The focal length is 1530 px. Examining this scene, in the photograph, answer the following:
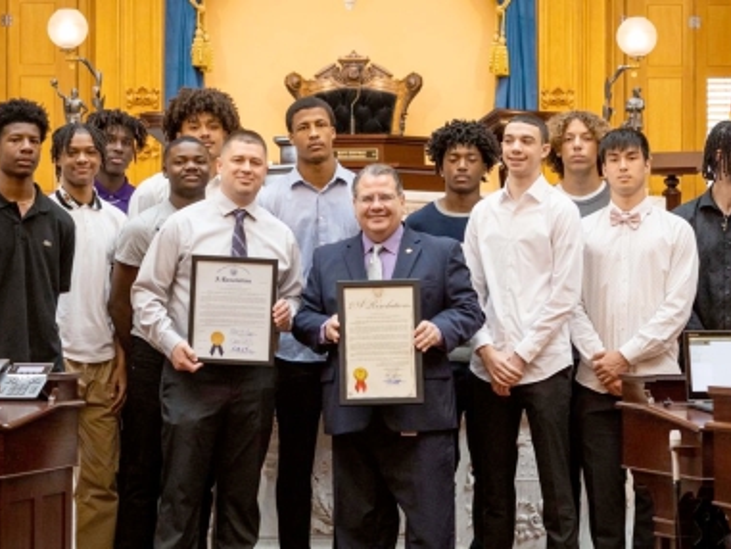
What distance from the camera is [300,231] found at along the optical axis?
6.15 meters

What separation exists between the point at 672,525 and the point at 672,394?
0.59 meters

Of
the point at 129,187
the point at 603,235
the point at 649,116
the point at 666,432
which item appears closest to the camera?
the point at 666,432

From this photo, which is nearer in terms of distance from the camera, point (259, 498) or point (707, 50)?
point (259, 498)

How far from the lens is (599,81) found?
13.6 metres

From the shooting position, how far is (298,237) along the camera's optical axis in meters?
6.15

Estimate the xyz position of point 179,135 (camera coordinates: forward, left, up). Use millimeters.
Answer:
(6844, 832, 622)

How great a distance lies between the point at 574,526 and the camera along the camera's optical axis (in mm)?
5782

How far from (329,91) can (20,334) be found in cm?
774

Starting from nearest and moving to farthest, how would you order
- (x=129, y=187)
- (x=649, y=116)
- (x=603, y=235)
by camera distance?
(x=603, y=235) < (x=129, y=187) < (x=649, y=116)

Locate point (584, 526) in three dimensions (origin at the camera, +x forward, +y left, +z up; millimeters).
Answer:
(6570, -941, -1085)

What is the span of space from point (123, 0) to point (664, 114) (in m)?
4.96

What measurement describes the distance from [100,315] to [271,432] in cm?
89

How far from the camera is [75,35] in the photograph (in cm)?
1190

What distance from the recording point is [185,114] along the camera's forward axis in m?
6.79

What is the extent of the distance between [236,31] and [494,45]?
2.38 metres

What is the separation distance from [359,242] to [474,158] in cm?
89

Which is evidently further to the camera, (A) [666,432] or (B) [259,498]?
(B) [259,498]

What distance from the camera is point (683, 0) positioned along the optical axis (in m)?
14.0

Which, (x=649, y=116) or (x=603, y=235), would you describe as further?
(x=649, y=116)

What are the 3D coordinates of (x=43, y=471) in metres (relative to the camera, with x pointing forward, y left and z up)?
(4.90, 1.03, -0.63)

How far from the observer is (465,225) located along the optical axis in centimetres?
626

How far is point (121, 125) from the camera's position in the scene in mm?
7336
